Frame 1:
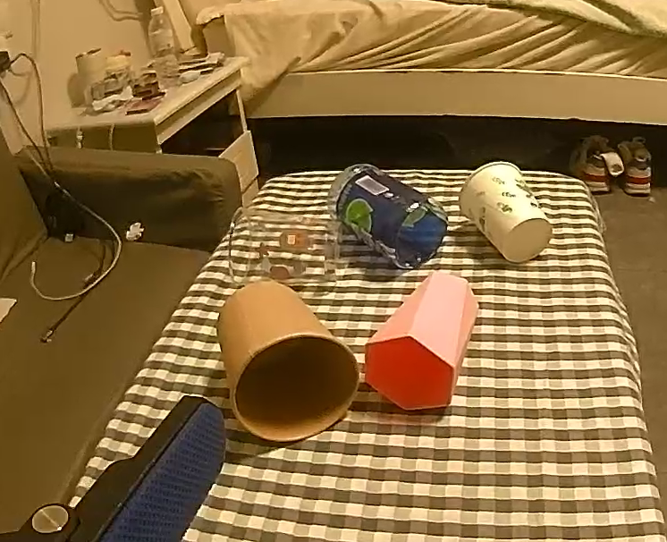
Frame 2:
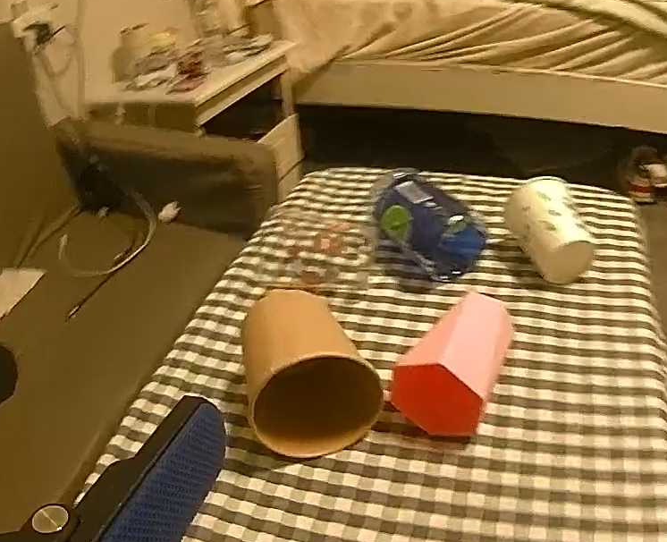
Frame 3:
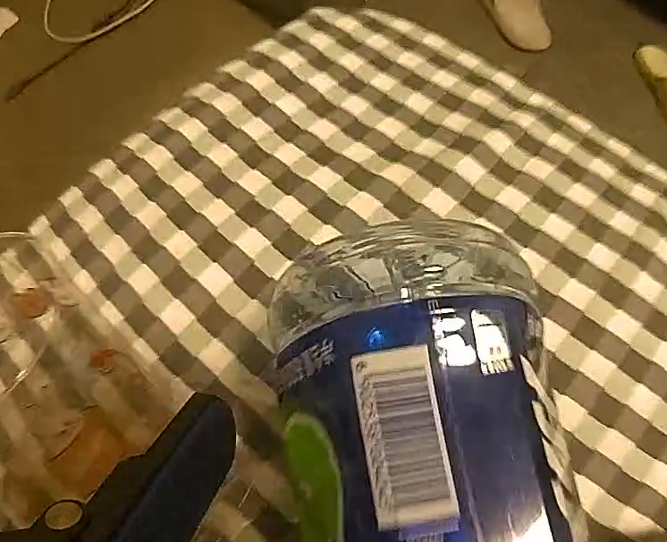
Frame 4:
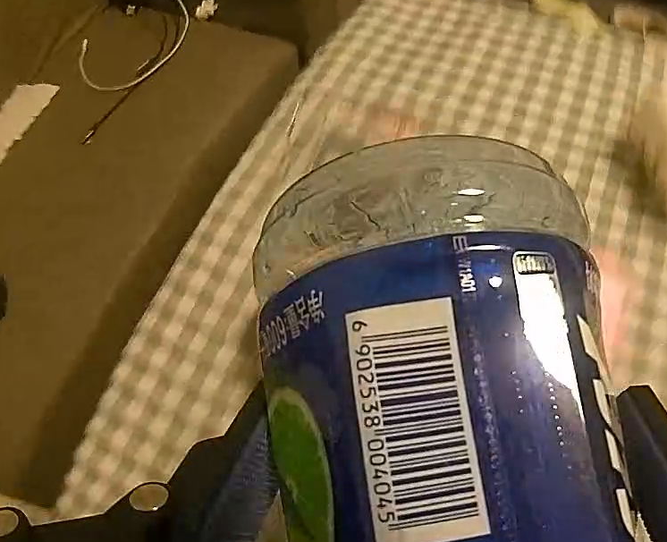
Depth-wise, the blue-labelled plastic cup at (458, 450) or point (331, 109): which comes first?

the blue-labelled plastic cup at (458, 450)

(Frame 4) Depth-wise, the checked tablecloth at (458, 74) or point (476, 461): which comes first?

point (476, 461)

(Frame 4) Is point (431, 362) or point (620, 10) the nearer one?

point (431, 362)

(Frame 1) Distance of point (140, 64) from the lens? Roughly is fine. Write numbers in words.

one thousand six hundred twenty-one millimetres

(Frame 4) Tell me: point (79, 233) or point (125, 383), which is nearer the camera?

point (125, 383)

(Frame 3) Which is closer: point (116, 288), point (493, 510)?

point (493, 510)

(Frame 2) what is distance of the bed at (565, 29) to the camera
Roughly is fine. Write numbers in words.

one thousand two hundred fifty-eight millimetres

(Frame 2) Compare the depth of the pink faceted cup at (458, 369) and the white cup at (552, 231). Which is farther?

the white cup

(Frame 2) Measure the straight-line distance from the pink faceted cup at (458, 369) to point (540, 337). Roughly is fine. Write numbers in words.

one hundred twenty-seven millimetres

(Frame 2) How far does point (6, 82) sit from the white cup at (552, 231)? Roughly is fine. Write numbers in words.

one thousand eighty-six millimetres

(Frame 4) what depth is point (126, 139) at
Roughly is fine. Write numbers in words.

seven hundred thirty-three millimetres

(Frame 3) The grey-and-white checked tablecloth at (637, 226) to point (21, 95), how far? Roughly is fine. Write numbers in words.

six hundred forty-six millimetres

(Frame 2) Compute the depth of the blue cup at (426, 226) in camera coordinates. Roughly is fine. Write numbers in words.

four hundred seventy-two millimetres

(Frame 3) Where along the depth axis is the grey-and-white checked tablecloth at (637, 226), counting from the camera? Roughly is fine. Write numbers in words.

one hundred eighty-eight millimetres

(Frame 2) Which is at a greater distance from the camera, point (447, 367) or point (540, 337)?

point (540, 337)

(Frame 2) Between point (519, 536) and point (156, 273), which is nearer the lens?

point (519, 536)

